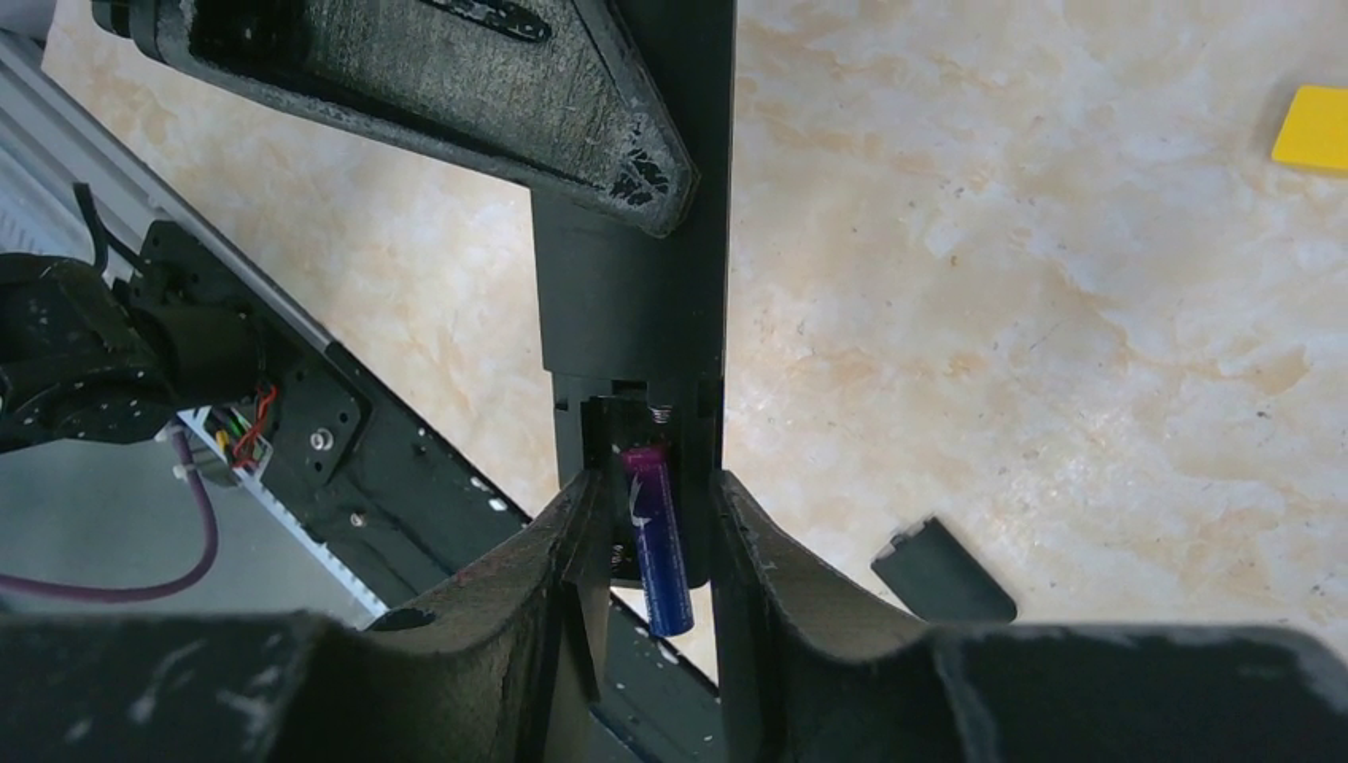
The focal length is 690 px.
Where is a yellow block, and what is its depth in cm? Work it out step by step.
Location: (1312, 139)
Opposite edges: (1309, 168), (1319, 86)
Apparent span = sqrt((1319 - 1309)^2 + (168 - 86)^2) = 83 px
Physical span ≈ 2.7 cm
Distance from the camera = focal length * physical span / apparent span = 690 * 2.7 / 83 = 22.4 cm
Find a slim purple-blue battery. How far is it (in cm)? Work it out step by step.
Location: (643, 460)
Opposite edges: (642, 448), (672, 634)
Apparent span = sqrt((672 - 642)^2 + (634 - 448)^2) = 188 px
Physical span ≈ 4.1 cm
Distance from the camera = focal length * physical span / apparent span = 690 * 4.1 / 188 = 15.0 cm
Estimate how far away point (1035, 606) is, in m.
0.305
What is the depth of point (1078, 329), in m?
0.282
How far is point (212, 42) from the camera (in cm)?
10.3
